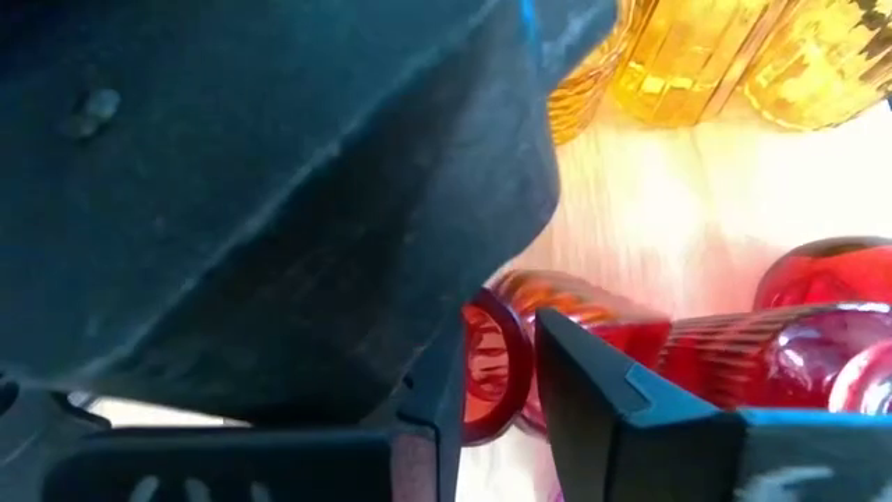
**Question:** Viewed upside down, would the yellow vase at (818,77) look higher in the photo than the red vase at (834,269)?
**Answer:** No.

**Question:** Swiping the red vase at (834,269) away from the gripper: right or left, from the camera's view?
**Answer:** Right.

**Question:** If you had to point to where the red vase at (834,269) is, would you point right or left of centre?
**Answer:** Right.

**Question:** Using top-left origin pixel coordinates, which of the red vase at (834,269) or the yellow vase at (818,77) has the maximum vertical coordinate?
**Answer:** The red vase.

